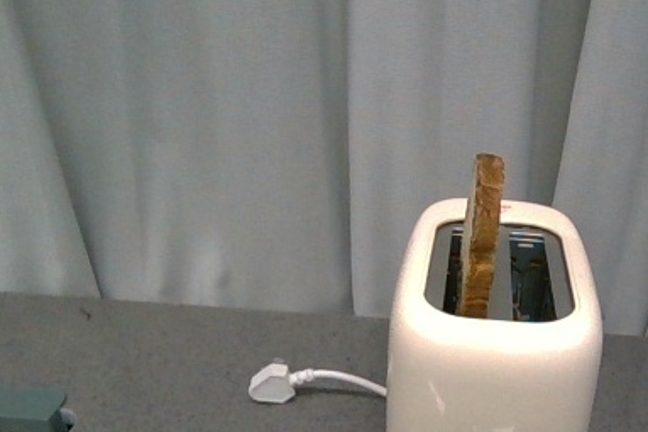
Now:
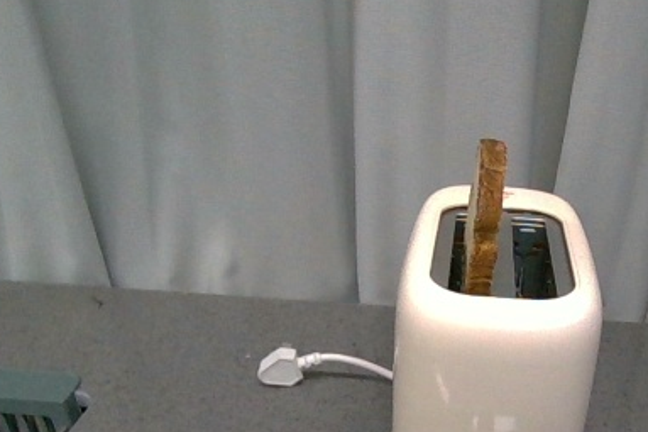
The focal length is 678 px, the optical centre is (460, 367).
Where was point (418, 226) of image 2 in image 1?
[413, 241]
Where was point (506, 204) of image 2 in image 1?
[504, 218]
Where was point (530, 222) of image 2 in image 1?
[528, 237]
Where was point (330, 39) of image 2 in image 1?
[324, 47]
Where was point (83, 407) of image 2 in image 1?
[69, 425]
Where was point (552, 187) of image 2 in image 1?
[551, 197]
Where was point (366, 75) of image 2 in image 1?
[360, 83]
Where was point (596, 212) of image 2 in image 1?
[596, 222]
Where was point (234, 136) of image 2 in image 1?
[225, 145]
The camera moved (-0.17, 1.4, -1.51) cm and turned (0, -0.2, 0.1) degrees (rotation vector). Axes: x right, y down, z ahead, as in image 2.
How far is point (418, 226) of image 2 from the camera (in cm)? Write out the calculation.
Same point in image 1: (413, 241)
Lens distortion: small
With the camera's turn undone = (413, 241) rotated by (0, 0.2, -0.1) degrees = (415, 241)
Parallax in y = 241 − 226 = 15 px
Pixels from centre = 241 − 367 = -126 px
Depth = (focal length × move down − pixels from centre × move ahead) / parallax = (678 × 1.4 − (-126) × (-1.51)) / 15 = (949.2 − 190.26) / 15 = 758.94 / 15 = 50.6 cm
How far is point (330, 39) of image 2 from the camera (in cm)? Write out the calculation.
Same point in image 1: (324, 47)
Lens distortion: small
With the camera's turn undone = (324, 47) rotated by (0, 0.2, -0.1) degrees = (326, 47)
Parallax in y = 47 − 39 = 8 px, too small to triangulate
Depth by eye ≈ 61.0 cm
